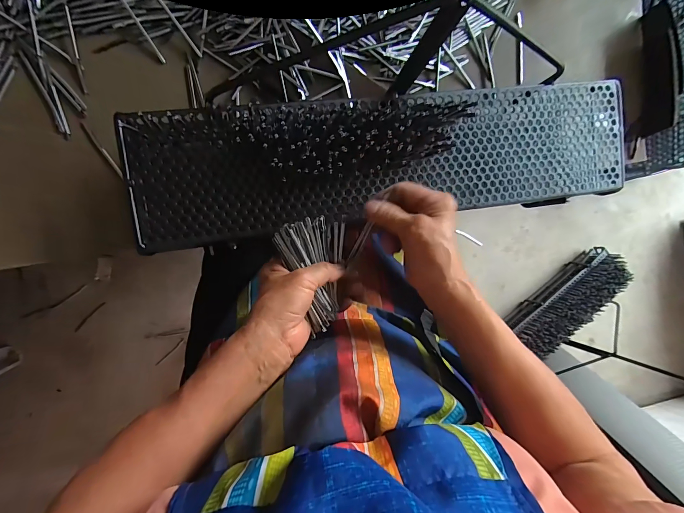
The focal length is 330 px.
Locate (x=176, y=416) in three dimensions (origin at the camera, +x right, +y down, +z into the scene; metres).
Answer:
(-0.132, 0.128, 0.262)

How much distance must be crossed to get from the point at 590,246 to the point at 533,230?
23.5 centimetres

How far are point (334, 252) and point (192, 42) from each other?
1.133ft

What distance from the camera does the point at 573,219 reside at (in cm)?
113.5

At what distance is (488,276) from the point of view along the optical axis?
1081 millimetres

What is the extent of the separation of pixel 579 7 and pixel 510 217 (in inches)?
25.14

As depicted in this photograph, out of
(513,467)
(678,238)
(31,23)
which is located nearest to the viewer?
(513,467)

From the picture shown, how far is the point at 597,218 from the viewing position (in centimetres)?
114.9

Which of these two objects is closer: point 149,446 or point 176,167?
point 149,446

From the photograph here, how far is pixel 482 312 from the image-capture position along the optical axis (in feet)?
0.995

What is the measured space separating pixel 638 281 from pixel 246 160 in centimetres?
145.9

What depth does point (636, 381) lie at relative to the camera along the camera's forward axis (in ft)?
3.811

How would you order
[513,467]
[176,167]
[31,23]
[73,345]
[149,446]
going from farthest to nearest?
[73,345] > [31,23] > [176,167] > [149,446] > [513,467]

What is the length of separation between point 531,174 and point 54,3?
24.81 inches

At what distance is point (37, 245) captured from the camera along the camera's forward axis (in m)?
0.419

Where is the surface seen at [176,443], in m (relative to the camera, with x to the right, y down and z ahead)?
(-0.130, 0.146, 0.256)

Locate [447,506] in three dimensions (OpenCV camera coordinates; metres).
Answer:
(0.056, 0.133, 0.174)

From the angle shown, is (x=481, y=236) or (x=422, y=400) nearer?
(x=422, y=400)

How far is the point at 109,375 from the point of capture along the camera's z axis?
0.870 meters

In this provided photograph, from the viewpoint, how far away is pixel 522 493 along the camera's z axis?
0.193 m

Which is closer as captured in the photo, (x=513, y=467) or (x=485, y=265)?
(x=513, y=467)

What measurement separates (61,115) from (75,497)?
16.61 inches

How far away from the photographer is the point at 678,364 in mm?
1216
